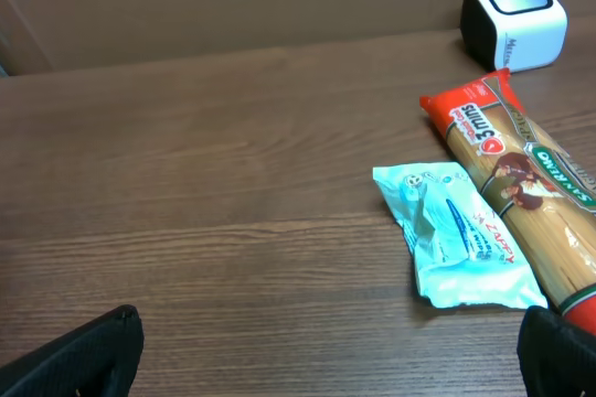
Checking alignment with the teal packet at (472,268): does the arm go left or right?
right
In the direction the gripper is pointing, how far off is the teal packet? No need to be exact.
about 12 centimeters
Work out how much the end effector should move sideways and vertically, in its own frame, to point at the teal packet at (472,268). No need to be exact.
10 centimeters right, 7 centimeters down
